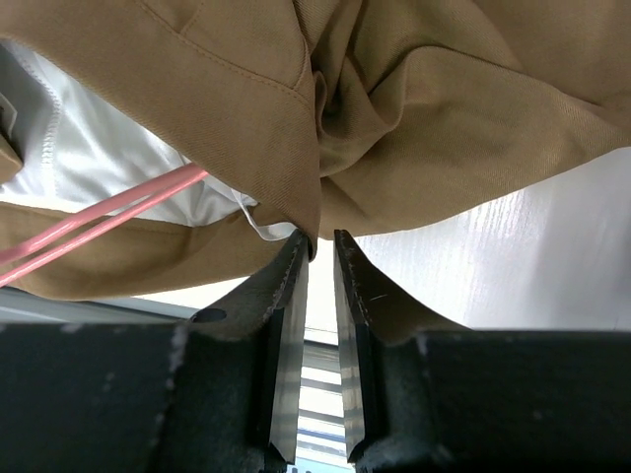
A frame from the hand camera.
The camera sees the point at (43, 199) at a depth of 7.6 inches.
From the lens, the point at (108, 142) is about 7.2 inches away.
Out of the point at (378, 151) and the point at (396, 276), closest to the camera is the point at (378, 151).
